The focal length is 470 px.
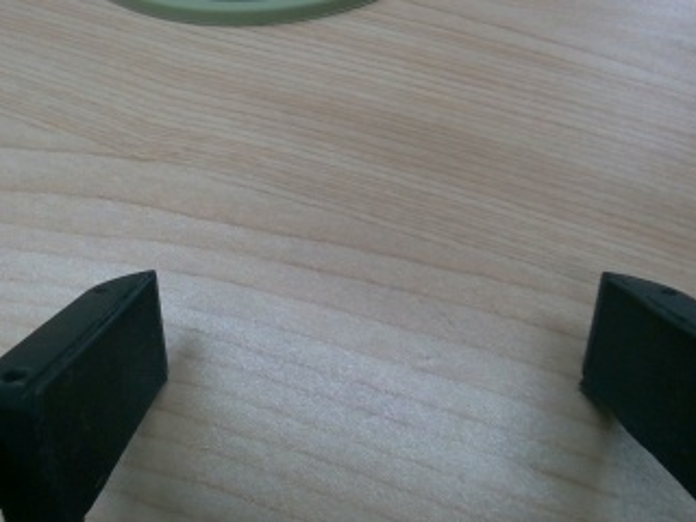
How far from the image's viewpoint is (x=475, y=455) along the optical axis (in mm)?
93

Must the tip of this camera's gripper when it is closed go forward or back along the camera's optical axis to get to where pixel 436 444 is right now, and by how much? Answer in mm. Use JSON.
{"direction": "back", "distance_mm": 19}

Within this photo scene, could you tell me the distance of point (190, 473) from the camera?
8.9cm

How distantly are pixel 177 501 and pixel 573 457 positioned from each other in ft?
0.250

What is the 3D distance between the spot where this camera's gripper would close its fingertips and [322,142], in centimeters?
4.3

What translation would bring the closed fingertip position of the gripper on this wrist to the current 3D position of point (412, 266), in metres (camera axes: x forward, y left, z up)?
(-0.001, -0.009, 0.005)

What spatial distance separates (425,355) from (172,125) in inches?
3.60

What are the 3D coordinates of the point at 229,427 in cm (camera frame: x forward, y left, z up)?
(9.3, 2.4, -3.3)

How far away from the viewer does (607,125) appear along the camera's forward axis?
0.133 meters

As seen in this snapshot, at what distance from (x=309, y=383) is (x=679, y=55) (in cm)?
15.0

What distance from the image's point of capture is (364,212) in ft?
0.386

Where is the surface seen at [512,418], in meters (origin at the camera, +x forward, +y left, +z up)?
(0.096, -0.033, -0.032)

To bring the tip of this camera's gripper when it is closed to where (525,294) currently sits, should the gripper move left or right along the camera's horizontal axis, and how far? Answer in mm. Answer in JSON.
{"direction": "right", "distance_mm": 35}

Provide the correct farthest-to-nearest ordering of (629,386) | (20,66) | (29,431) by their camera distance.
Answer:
(20,66), (629,386), (29,431)

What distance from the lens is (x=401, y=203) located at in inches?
4.69

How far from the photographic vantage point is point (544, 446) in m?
0.094

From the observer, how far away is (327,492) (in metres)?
0.089

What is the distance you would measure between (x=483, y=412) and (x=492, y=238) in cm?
4.1

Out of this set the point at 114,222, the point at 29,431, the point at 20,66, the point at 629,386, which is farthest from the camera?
the point at 20,66

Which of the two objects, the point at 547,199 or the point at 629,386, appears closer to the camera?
the point at 629,386

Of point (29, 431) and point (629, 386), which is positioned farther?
point (629, 386)

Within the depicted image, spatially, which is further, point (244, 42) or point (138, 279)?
point (244, 42)

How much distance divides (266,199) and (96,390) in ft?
0.216

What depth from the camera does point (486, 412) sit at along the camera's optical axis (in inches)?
3.80

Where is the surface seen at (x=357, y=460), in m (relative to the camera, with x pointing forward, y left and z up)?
(0.092, -0.002, -0.039)

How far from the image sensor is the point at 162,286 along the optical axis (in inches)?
4.22
